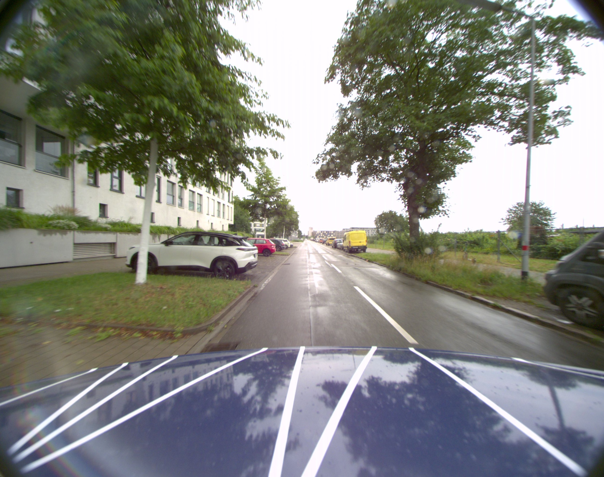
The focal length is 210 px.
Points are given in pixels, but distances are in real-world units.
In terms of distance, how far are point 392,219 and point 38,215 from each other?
69.4 meters

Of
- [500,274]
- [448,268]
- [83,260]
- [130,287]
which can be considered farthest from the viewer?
[83,260]

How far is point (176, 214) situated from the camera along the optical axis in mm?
21097

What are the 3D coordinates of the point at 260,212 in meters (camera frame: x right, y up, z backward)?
(-3.91, 2.58, -19.32)

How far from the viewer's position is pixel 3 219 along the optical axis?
277 inches

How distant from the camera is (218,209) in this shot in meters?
31.6

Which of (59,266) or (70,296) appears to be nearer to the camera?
(70,296)

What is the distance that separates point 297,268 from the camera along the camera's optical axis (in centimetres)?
1181

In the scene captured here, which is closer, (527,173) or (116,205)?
(527,173)

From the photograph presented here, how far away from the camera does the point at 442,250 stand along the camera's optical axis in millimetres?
10319

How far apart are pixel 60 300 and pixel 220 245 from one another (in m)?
3.83

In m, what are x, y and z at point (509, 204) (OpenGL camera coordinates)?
(67.06, 11.80, -68.84)

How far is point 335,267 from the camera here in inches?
439

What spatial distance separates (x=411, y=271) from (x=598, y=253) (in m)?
5.74

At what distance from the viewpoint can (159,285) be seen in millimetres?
5959

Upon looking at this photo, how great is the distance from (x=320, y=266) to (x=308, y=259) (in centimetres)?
314

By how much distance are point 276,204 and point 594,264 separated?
17.6 meters

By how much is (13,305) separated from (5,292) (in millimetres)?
1728

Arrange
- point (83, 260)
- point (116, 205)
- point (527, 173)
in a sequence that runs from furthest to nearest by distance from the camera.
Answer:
point (116, 205)
point (83, 260)
point (527, 173)

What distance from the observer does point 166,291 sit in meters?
5.42

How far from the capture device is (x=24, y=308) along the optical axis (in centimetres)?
398

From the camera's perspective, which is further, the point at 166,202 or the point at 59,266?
the point at 166,202

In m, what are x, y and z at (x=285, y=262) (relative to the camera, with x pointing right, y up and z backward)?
(-1.29, -1.56, -15.17)
